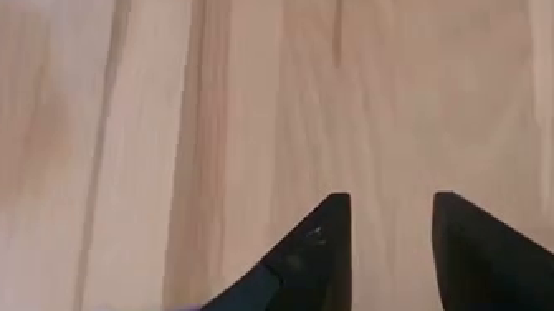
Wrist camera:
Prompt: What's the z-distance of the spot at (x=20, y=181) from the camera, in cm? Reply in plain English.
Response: The camera sees the spot at (x=20, y=181) at a depth of 27.8 centimeters.

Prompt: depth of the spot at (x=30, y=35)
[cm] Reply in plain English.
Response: By my estimate, the spot at (x=30, y=35) is 29.9 centimeters from the camera.

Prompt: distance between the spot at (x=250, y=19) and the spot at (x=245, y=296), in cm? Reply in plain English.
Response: The spot at (x=250, y=19) and the spot at (x=245, y=296) sit about 18.1 centimeters from each other.

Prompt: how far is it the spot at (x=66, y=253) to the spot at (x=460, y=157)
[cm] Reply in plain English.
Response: The estimated distance from the spot at (x=460, y=157) to the spot at (x=66, y=253) is 17.8 centimeters.

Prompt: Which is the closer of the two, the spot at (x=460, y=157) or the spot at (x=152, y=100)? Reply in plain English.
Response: Comparing the spot at (x=460, y=157) and the spot at (x=152, y=100), the smaller distance from the camera belongs to the spot at (x=460, y=157).

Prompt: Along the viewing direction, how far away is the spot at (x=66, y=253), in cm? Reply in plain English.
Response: From where the picture was taken, the spot at (x=66, y=253) is about 25.3 centimeters away.

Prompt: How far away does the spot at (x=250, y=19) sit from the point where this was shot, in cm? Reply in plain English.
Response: In camera coordinates, the spot at (x=250, y=19) has a depth of 23.0 centimeters.

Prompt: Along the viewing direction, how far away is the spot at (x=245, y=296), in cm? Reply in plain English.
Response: From the viewpoint of this photo, the spot at (x=245, y=296) is 6.6 centimeters away.

